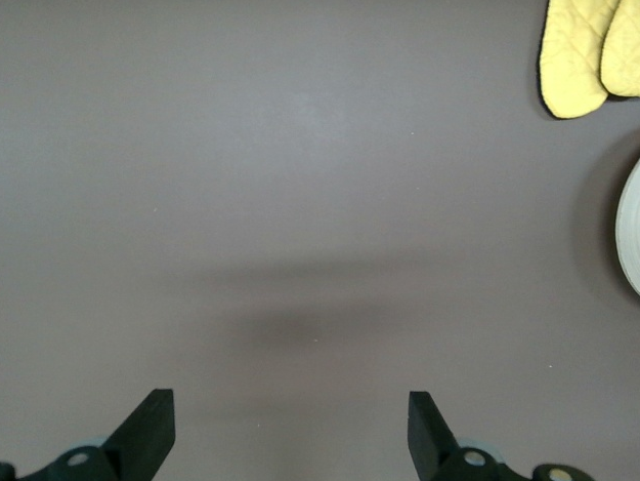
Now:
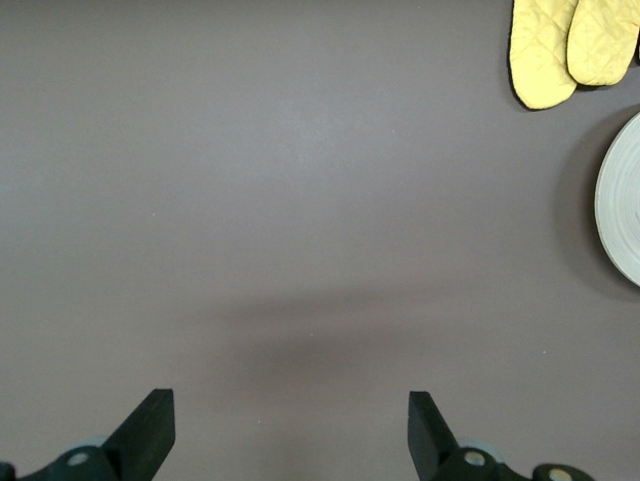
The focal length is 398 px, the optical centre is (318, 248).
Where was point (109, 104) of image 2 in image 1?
[111, 89]
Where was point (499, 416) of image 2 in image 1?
[500, 428]
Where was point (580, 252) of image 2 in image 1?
[595, 268]
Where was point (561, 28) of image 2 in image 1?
[597, 32]
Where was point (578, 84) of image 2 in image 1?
[609, 94]
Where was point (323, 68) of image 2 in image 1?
[342, 62]
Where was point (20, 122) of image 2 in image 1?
[16, 104]
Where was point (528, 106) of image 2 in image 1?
[555, 114]
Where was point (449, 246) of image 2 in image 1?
[461, 256]
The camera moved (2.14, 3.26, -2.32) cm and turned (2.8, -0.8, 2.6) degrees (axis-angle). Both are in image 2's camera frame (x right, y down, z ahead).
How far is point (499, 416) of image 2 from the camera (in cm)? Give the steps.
In image 1: (500, 428)
Lens distortion: small
Without the rotation = (500, 428) rotated by (-2.8, 0.8, -2.6) degrees = (520, 444)
Parallax in y = 444 - 416 = 28 px
Pixels from centre = 444 - 248 = 196 px
Depth = (focal length * move down - pixels from centre * move ahead) / parallax = (398 * 3.26 - 196 * (-2.32)) / 28 = (1297.48 - (-454.72)) / 28 = 1752.2 / 28 = 62.6 cm
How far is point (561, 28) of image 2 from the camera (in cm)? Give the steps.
In image 1: (597, 32)
Lens distortion: small
Without the rotation = (597, 32) rotated by (-2.8, 0.8, -2.6) degrees = (589, 42)
Parallax in x = 589 - 561 = 28 px
Pixels from centre = 589 - 318 = 271 px
Depth = (focal length * move right - pixels from centre * move ahead) / parallax = (398 * 2.14 - 271 * (-2.32)) / 28 = (851.72 - (-628.72)) / 28 = 1480.44 / 28 = 52.9 cm
